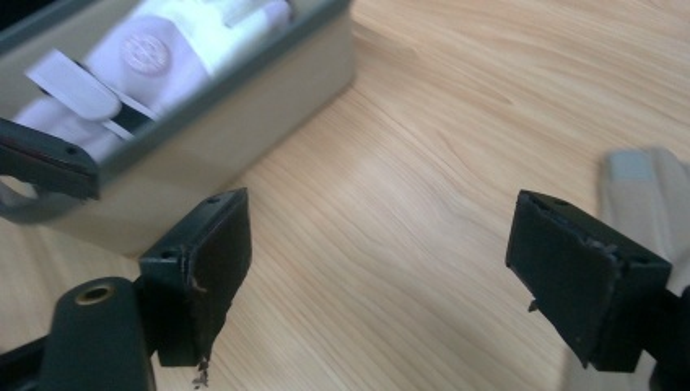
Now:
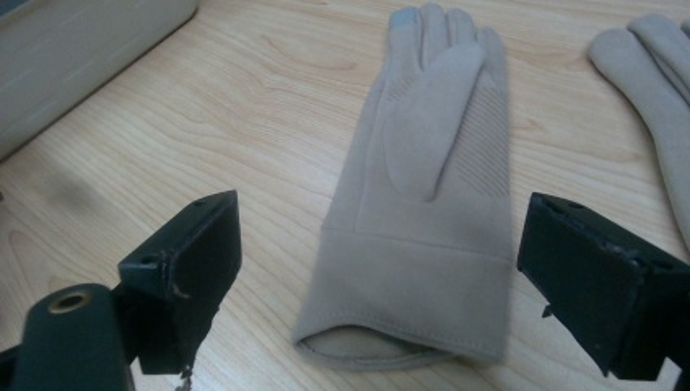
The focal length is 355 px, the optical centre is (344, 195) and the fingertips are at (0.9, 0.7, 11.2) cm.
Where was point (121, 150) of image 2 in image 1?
[291, 259]
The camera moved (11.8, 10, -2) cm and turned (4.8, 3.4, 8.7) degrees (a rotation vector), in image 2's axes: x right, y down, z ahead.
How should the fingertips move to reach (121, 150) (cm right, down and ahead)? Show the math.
In image 1: (291, 259)
Lens distortion: small
Without the rotation = (291, 259) rotated by (-4.8, -3.4, -8.7) degrees = (281, 300)
Parallax in x = 281 - 121 = 160 px
Pixels from centre = 281 - 344 = -63 px
Depth = (focal length · move right - pixels from centre · move ahead) / parallax = (355 · 11.8 - (-63) · (-2)) / 160 = (4189 - 126) / 160 = 4063 / 160 = 25.4 cm
Right of the camera = (x - centre x) · depth / focal length = (121 - 344) · 25.4 / 355 = -16.0 cm
Down from the camera = (y - centre y) · depth / focal length = (150 - 195) · 25.4 / 355 = -3.2 cm
From the fingertips = (right, down, depth) - fingertips = (-16.0, -3.2, 25.4) - (0.9, 0.7, 11.2) = (-16.9, -3.9, 14.2) cm
Between the fingers? no
